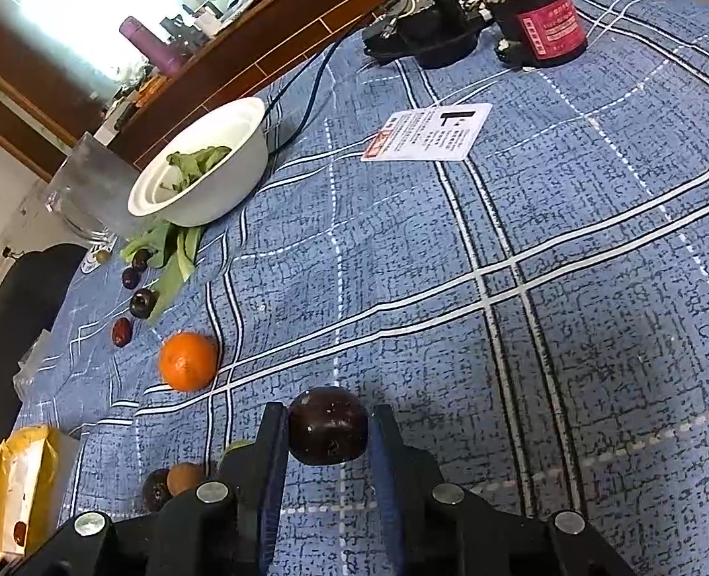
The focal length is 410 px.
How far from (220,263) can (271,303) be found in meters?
0.073

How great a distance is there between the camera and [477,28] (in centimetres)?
26.6

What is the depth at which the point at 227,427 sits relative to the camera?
19.9 centimetres

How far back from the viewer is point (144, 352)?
0.946 ft

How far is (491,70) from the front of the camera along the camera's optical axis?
0.243 meters

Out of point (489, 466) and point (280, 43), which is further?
point (280, 43)

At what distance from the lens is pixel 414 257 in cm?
19.2

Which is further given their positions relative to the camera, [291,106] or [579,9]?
[291,106]

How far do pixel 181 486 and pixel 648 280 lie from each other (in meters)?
0.220

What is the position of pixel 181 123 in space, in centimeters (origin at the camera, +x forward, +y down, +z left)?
(101.4, -47.7, 48.2)

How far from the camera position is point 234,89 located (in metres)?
0.938

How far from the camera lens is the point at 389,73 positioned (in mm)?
319

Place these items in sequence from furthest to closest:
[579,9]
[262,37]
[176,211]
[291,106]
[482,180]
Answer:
[262,37] > [291,106] > [176,211] > [579,9] > [482,180]

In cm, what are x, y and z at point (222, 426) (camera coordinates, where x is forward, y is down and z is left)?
(20.1, 7.4, 7.0)

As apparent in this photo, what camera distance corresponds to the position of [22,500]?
30.6cm

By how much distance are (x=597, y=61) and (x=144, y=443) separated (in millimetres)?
374

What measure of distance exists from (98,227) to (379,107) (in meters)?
0.380

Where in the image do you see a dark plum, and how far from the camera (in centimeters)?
(328, 426), 11.9 centimeters
